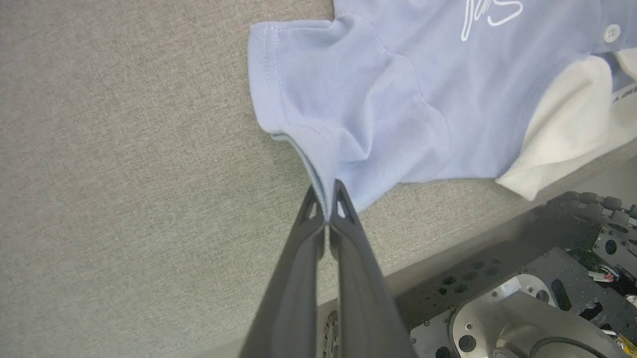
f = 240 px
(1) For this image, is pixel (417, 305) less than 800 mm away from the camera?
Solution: yep
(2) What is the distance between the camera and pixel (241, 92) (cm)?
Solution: Approximately 15.3 cm.
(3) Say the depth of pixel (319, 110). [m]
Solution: Around 0.153 m.
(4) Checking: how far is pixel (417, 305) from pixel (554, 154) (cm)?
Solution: They're about 32.5 cm apart.
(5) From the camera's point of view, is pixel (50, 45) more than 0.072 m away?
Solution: yep
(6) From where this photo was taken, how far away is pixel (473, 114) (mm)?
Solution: Looks like 165 mm.
